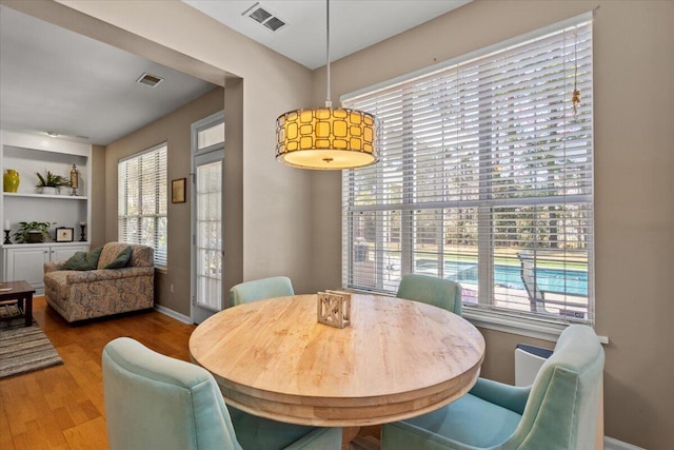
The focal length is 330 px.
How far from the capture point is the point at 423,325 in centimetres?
152

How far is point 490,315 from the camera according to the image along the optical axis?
2195mm

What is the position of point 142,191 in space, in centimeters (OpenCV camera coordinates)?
(-306, -53, 514)

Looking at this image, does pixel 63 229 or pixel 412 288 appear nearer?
pixel 412 288

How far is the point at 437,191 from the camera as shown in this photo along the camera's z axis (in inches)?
96.0

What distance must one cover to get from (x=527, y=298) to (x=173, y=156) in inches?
171

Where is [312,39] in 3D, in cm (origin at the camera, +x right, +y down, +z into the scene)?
(-20, -153, 270)

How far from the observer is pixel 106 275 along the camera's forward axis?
412 cm

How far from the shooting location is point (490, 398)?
1.42m

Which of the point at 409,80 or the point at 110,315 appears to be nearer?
the point at 409,80

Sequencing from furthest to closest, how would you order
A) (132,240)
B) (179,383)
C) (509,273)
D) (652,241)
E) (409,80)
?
(132,240)
(409,80)
(509,273)
(652,241)
(179,383)

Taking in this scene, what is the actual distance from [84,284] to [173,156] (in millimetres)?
1892

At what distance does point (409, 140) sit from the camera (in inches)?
102

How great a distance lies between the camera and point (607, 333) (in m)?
1.78

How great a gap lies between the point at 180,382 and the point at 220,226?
309 centimetres

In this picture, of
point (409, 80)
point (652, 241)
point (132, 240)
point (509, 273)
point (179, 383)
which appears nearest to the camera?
point (179, 383)

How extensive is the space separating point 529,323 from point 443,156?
1.24 meters

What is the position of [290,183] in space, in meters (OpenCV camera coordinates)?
(-0.44, -0.38, 3.04)

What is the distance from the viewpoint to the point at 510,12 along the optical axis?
2.12 metres

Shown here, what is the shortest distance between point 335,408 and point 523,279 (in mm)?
1663

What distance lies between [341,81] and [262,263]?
71.6 inches

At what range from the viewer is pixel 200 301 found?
12.8 feet

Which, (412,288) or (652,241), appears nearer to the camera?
(652,241)
